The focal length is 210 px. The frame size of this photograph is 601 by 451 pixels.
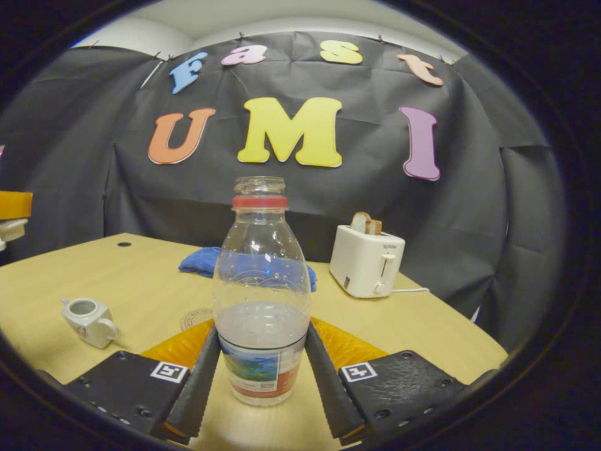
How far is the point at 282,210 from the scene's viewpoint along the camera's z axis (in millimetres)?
110

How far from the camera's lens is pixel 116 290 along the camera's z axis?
0.257 metres

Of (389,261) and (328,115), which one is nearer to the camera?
(389,261)

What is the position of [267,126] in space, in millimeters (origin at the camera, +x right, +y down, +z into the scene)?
(-107, -413, 648)

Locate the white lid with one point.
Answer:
(12, 229)

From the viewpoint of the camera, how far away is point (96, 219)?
24.42 inches

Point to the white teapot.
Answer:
[87,321]

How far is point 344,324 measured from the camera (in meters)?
0.331

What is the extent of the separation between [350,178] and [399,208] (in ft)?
0.678

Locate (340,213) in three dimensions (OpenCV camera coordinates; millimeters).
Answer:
(134, -43, 654)

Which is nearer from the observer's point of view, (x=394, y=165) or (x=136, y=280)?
(x=136, y=280)

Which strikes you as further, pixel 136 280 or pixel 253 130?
pixel 253 130

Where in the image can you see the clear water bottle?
(261, 294)

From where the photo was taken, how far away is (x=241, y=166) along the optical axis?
661 mm

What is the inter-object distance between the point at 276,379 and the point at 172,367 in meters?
0.077

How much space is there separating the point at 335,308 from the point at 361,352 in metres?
0.334

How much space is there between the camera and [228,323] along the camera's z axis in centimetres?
9.6

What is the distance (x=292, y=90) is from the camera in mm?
631

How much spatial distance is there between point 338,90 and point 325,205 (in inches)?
21.16

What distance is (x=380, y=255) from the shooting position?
42.7 cm
